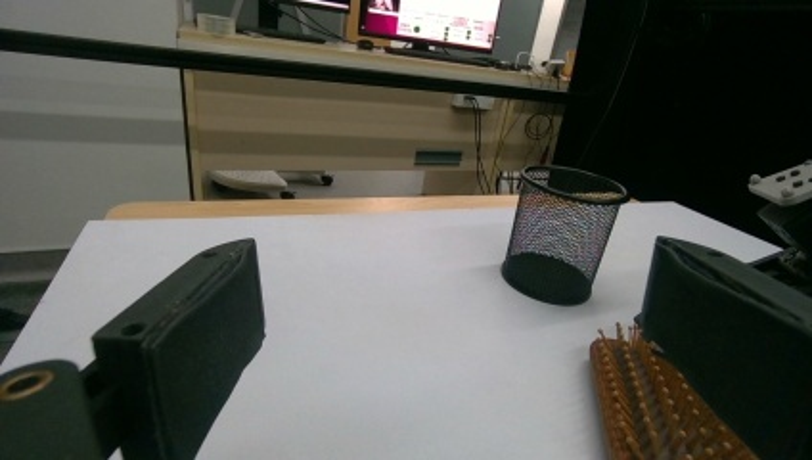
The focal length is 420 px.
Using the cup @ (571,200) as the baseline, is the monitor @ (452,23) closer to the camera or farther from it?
Farther.
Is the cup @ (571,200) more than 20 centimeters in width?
No.
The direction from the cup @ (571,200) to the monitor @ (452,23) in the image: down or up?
Up.
